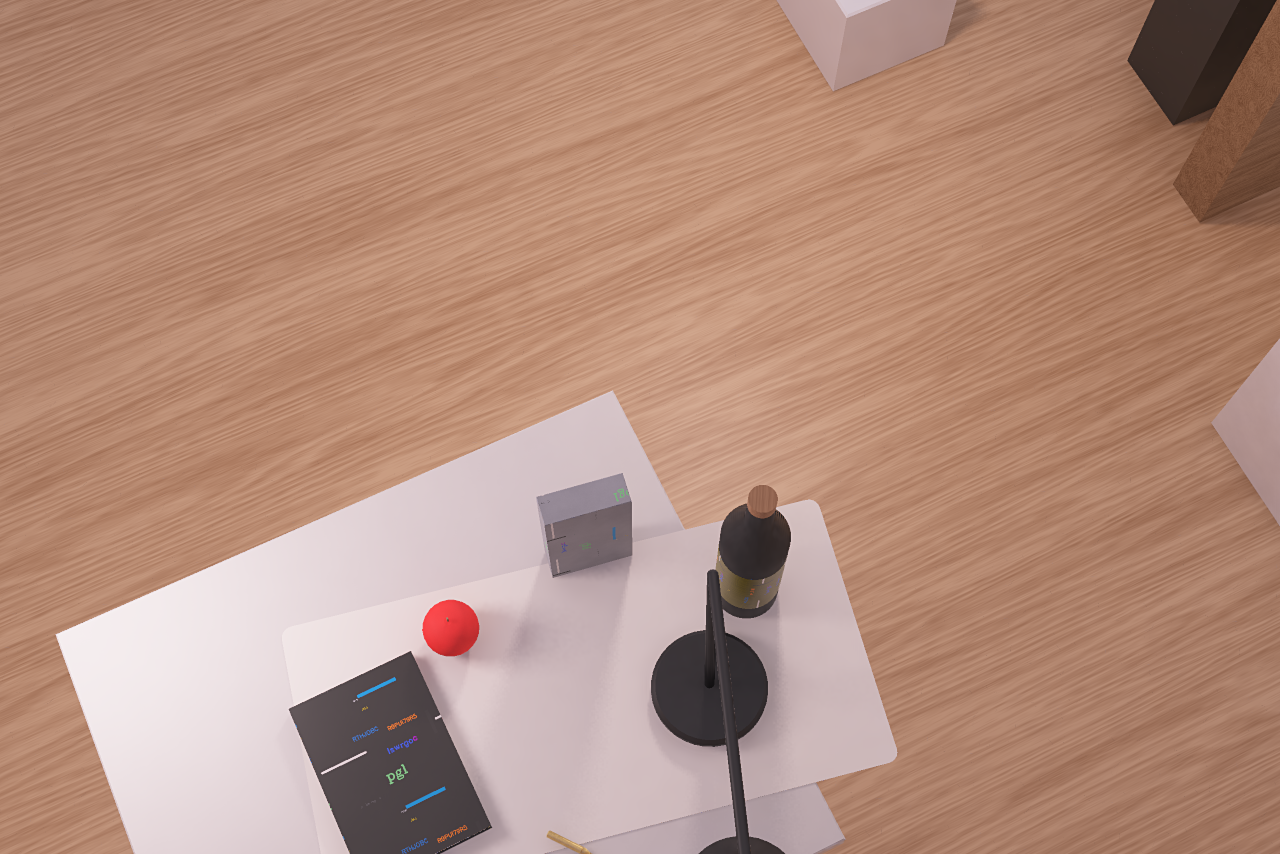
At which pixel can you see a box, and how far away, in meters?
[586, 524], 1.834 meters

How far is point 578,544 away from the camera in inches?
74.30

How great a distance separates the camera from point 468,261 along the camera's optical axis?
118.77 inches

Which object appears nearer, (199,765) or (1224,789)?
(199,765)

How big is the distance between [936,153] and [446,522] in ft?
4.88

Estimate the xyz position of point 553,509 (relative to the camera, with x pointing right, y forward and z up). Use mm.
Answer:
(-93, 1806, -89)

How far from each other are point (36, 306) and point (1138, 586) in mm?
1971

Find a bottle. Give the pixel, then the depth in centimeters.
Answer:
[752,554], 176.4 centimeters

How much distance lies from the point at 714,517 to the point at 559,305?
18.97 inches

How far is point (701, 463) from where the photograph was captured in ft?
9.40

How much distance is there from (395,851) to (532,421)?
1.17 meters

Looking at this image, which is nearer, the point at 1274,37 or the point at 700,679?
the point at 700,679

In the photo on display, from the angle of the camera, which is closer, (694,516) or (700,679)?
(700,679)

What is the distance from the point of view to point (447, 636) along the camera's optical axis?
1886 mm

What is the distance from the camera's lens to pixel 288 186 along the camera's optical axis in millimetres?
3077

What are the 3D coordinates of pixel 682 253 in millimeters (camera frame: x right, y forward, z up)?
(77, 3023, 313)

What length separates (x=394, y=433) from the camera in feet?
9.47

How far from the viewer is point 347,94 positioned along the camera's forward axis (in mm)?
3153

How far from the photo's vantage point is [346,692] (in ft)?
6.24
